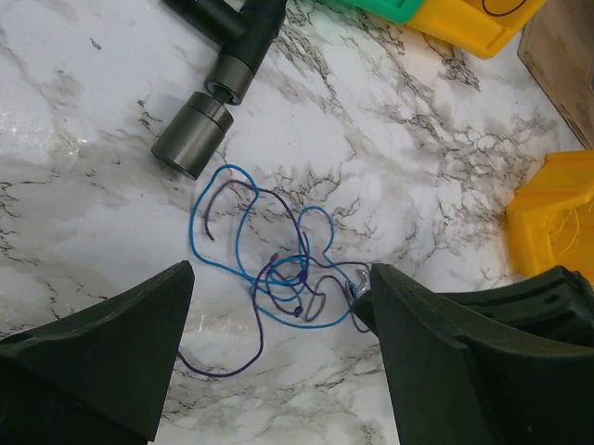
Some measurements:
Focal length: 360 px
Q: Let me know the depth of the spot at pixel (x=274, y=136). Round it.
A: 24 centimeters
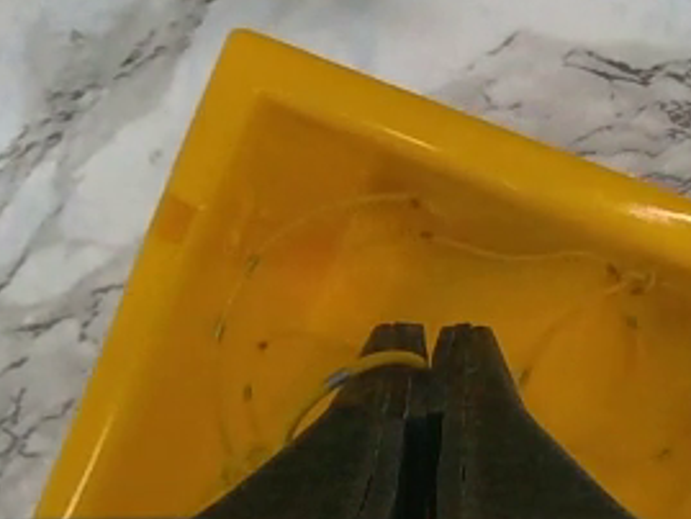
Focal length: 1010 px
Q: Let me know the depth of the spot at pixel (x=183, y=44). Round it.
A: 26 centimeters
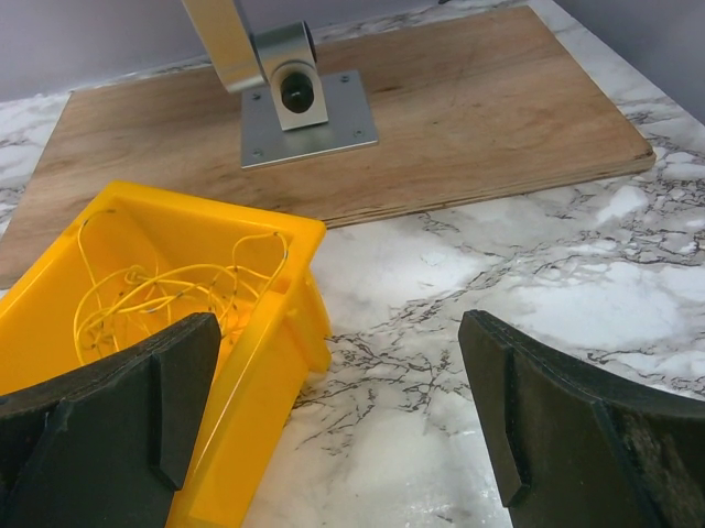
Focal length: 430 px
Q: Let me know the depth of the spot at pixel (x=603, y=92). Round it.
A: 31 centimeters
